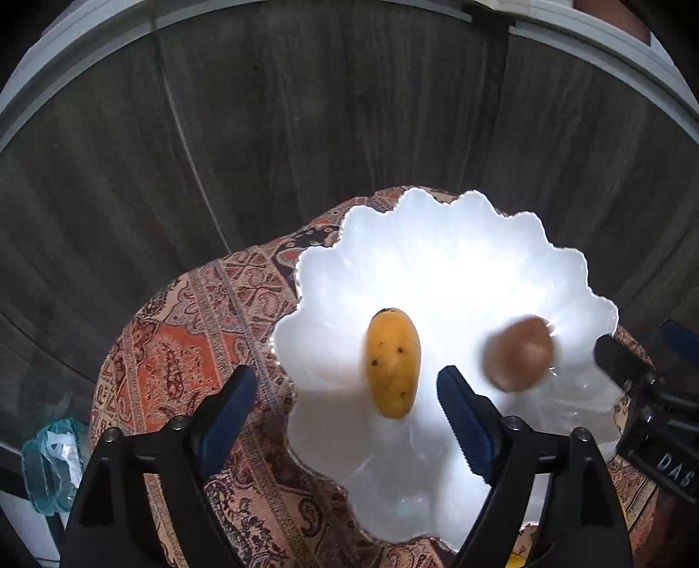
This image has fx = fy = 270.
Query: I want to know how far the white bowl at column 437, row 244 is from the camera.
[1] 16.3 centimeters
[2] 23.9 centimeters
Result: 2
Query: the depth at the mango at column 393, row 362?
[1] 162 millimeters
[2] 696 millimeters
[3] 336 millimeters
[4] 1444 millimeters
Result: 1
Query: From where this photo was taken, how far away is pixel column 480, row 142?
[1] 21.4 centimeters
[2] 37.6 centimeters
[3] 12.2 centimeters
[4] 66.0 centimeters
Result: 2
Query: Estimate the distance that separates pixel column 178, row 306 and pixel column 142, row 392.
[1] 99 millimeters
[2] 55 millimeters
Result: 1
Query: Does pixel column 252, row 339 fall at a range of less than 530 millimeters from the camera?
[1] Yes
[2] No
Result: 1
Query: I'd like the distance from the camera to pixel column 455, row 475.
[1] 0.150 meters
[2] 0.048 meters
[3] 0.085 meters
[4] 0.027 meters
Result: 1
